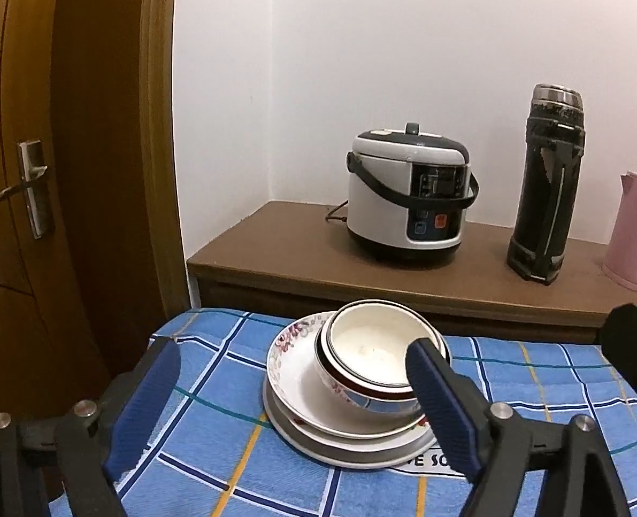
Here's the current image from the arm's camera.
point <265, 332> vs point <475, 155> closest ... Point <265, 332>.
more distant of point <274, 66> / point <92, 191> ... Point <274, 66>.
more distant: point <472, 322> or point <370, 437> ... Point <472, 322>.
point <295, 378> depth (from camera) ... 32.1 cm.
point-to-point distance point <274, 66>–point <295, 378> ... 73.1 cm.
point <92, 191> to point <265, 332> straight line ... 33.0 cm.
